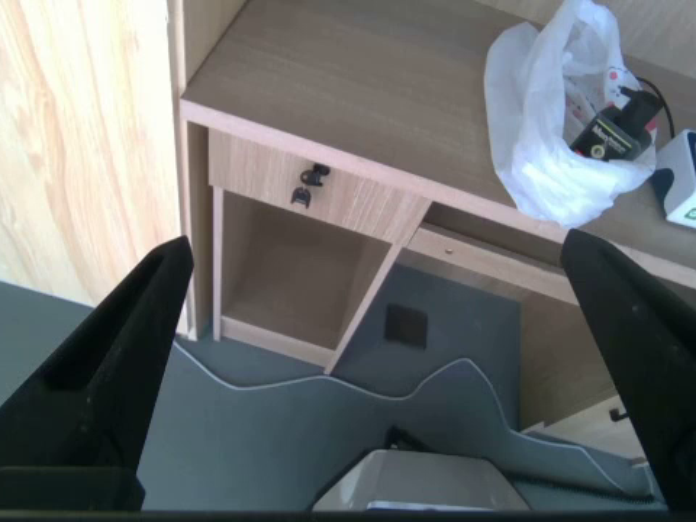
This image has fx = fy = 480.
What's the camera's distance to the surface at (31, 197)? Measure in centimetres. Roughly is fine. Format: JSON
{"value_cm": 74}
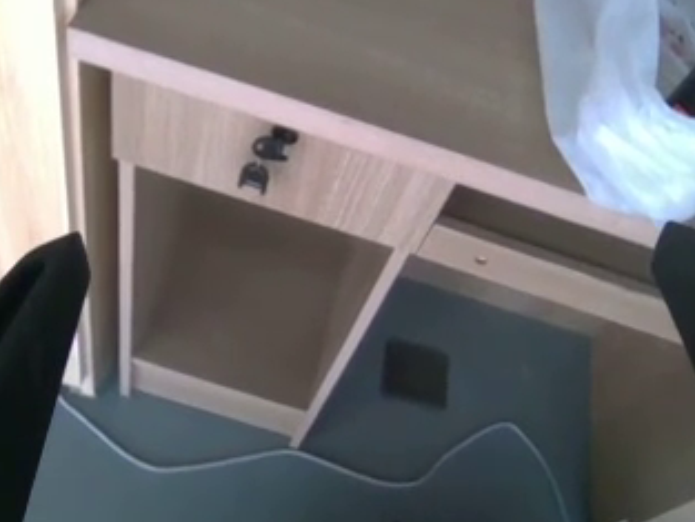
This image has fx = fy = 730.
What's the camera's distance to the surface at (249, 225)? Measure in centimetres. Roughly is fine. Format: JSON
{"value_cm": 120}
